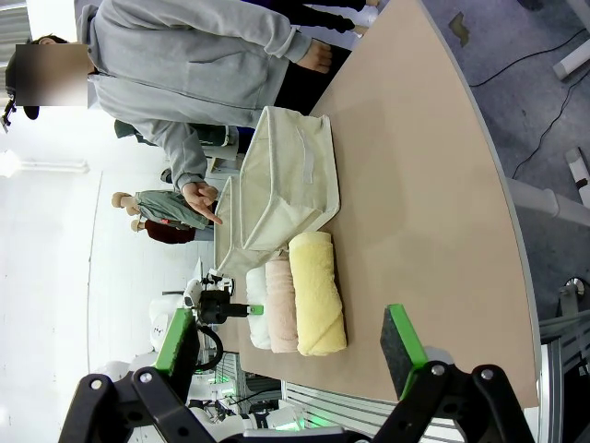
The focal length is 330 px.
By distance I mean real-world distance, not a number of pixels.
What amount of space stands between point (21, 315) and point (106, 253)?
1.738 metres

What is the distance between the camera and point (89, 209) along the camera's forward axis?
15.495 ft

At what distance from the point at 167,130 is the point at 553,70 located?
1336 millimetres

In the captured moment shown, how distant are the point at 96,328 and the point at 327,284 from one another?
15.537 feet

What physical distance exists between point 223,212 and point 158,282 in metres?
4.171

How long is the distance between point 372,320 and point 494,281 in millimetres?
225

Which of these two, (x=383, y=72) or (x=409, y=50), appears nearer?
(x=409, y=50)

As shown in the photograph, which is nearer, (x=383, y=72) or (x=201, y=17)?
(x=383, y=72)

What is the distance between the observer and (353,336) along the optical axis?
525 mm

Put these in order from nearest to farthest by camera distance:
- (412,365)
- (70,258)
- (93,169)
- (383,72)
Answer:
1. (412,365)
2. (383,72)
3. (70,258)
4. (93,169)

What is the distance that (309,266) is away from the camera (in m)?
0.567

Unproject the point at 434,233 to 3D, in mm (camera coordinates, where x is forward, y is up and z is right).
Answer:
(379, -7, 168)

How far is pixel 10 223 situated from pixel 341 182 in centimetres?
580.4

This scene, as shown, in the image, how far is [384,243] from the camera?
470mm

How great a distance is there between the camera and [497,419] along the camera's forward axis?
0.067 meters

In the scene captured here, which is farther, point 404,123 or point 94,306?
point 94,306

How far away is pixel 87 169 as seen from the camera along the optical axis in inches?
192.55

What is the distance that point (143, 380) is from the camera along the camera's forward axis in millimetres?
85

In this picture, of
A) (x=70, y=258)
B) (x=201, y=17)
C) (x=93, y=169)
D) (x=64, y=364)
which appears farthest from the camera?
(x=93, y=169)

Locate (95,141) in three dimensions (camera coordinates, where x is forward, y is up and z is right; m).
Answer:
(4.408, 1.338, -3.109)

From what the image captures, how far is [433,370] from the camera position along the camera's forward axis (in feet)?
0.302

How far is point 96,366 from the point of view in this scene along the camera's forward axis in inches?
149.72

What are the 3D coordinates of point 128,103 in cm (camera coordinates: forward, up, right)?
(74.7, 32.1, -43.2)
